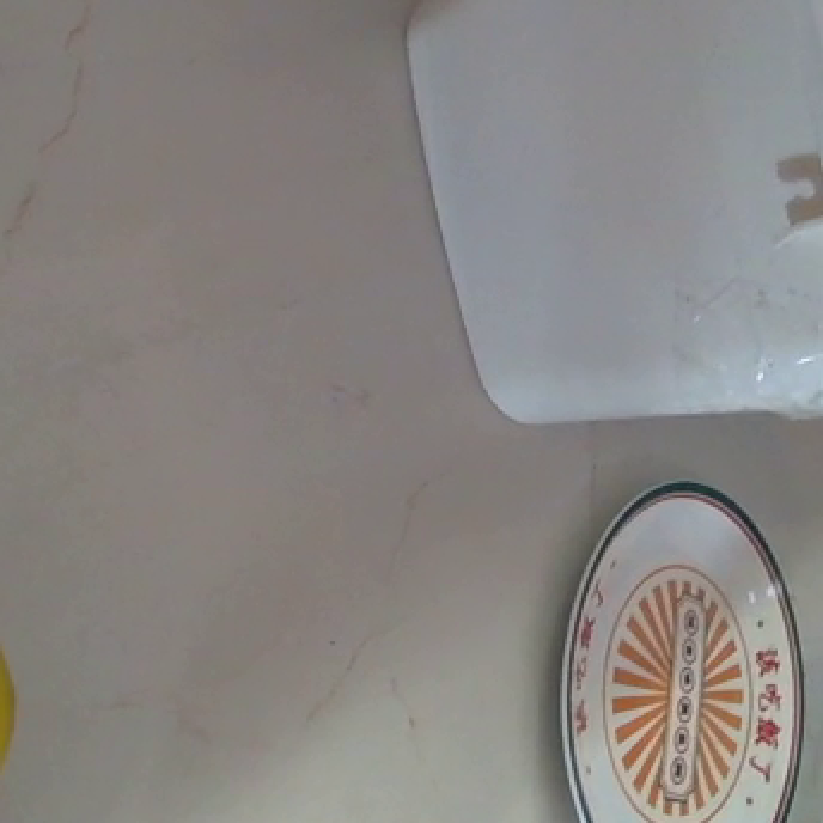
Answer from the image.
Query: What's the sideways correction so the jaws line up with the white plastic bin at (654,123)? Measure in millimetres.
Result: right: 57 millimeters
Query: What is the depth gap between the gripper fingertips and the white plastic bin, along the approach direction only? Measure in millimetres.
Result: ~221 millimeters
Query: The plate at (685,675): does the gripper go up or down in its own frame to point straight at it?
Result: down
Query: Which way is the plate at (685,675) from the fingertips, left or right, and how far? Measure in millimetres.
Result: right: 99 millimeters
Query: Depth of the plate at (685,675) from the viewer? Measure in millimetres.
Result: ~426 millimeters
